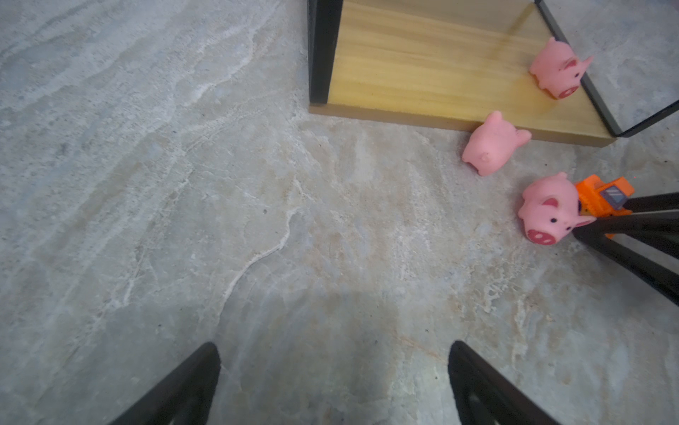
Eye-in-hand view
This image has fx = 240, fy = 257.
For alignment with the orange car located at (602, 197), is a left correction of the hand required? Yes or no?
No
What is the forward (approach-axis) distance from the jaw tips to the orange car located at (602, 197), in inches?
Roughly 4 in
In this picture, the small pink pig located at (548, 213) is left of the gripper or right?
Right
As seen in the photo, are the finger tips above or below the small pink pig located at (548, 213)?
Below
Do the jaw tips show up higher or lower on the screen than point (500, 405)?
Higher
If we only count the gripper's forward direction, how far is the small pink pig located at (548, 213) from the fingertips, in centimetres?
Roughly 8 cm
